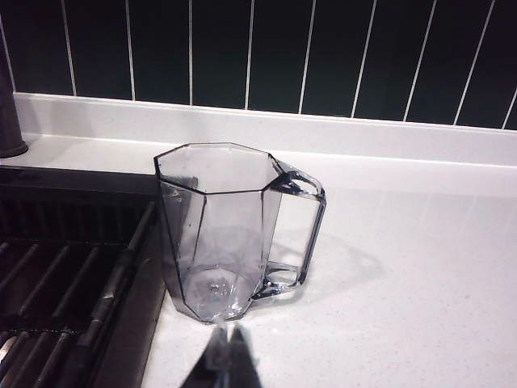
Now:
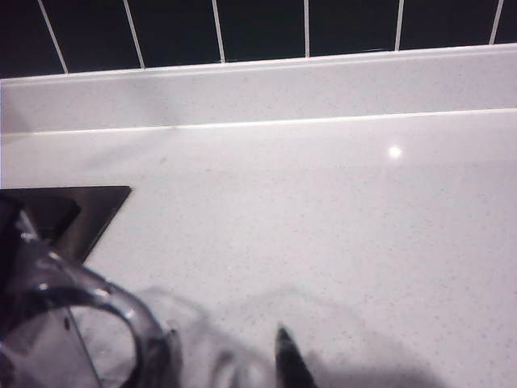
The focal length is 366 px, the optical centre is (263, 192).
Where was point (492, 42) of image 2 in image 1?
[404, 120]
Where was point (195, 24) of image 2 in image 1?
[233, 84]
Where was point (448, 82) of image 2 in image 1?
[380, 140]
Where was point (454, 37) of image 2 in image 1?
[384, 115]
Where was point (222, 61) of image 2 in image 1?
[245, 109]
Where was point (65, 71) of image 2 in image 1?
[132, 99]
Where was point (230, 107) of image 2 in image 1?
[246, 138]
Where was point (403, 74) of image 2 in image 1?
[355, 132]
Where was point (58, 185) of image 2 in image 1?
[141, 173]
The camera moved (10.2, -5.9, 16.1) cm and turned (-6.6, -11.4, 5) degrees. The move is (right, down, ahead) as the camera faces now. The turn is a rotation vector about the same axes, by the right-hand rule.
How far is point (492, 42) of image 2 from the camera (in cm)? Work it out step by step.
Match in image 1: (404, 120)
Lens distortion: small
Corrected for the turn = (404, 120) rotated by (6.6, 11.4, -5) degrees = (493, 47)
Shift in y = 47 - 42 = 5 px, too small to triangulate
Depth ~ 31.3 cm
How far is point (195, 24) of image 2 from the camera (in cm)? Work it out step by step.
Match in image 1: (233, 84)
Lens distortion: small
Corrected for the turn = (233, 84) rotated by (6.6, 11.4, -5) degrees = (295, 36)
Shift in x = 295 - 195 = 100 px
Pixels from centre = 295 - 263 = 32 px
Depth = (focal length * move right - pixels from centre * move ahead) / shift = (366 * 10.2 - 32 * 16.1) / 100 = (3733.2 - 515.2) / 100 = 3218 / 100 = 32.2 cm
